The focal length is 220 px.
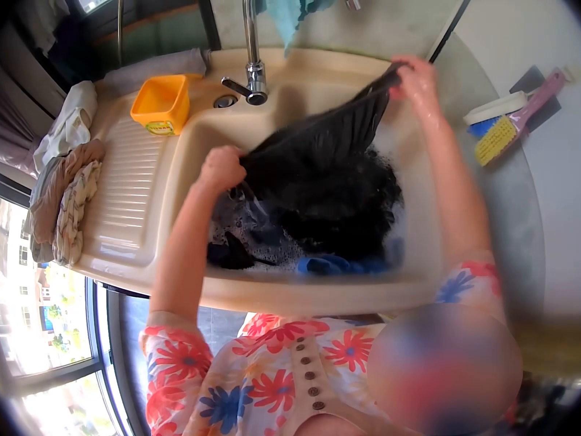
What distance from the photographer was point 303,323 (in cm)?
31.6

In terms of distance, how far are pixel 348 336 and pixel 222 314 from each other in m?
1.060

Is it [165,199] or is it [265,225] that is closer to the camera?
[165,199]

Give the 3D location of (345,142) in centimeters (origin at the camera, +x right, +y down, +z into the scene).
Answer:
(10.6, -14.5, 40.9)

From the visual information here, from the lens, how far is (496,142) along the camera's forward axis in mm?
204

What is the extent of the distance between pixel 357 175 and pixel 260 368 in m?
0.460

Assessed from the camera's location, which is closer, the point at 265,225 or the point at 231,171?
the point at 231,171

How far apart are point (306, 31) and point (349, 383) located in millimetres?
662

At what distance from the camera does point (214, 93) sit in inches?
19.68

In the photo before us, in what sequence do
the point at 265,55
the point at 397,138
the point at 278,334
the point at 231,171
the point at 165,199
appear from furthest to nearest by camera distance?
1. the point at 397,138
2. the point at 265,55
3. the point at 165,199
4. the point at 231,171
5. the point at 278,334

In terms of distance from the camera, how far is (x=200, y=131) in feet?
1.493

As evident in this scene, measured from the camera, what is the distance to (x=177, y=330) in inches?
8.59

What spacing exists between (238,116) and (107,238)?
16.92 inches

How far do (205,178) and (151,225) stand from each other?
193mm

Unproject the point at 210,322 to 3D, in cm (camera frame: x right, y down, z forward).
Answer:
(-45.1, 59.1, 110.7)

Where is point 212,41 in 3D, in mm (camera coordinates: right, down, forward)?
(-207, -463, 427)

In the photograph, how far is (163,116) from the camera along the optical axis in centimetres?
37.7

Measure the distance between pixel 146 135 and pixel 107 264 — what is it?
34.7 centimetres

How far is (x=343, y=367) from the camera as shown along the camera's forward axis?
202mm

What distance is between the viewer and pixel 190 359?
194 millimetres

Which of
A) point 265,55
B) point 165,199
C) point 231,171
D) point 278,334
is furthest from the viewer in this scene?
point 265,55

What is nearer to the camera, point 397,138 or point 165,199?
point 165,199

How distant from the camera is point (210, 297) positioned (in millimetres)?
391
